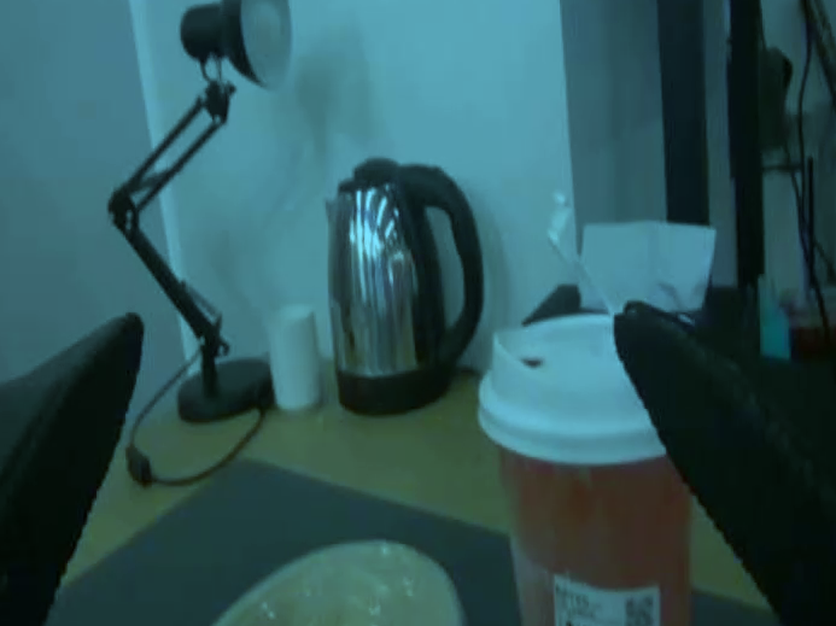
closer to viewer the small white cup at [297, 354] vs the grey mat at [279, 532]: grey mat
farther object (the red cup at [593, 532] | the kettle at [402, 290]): kettle
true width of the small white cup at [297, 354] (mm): 71
